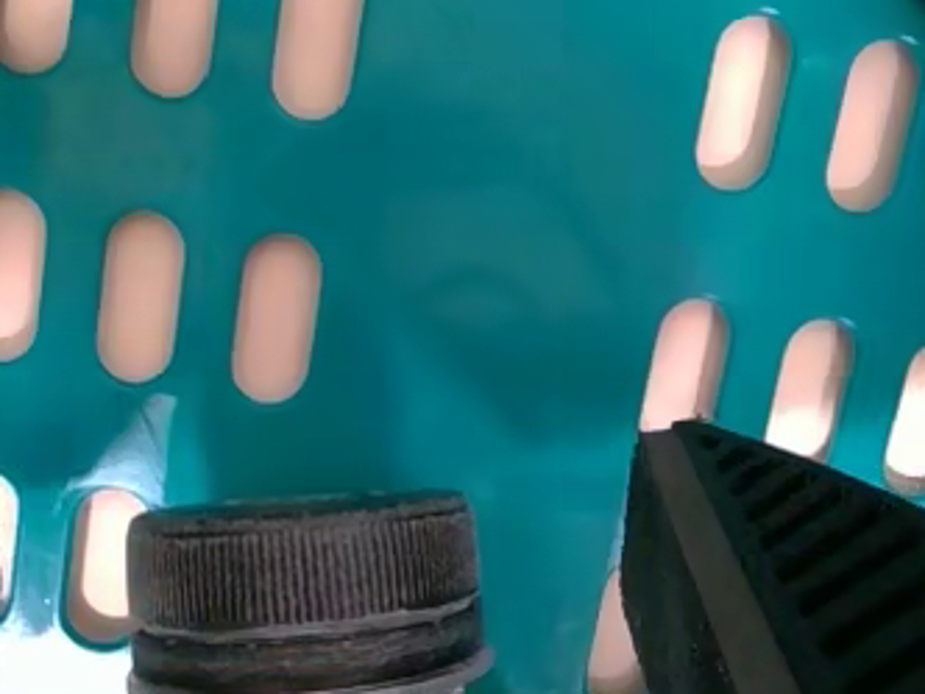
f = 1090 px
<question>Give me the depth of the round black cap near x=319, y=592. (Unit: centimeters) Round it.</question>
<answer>10 cm.</answer>
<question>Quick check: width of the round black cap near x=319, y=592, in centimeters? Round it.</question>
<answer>2 cm.</answer>
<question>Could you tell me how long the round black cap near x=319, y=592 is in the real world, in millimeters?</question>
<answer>36 mm.</answer>
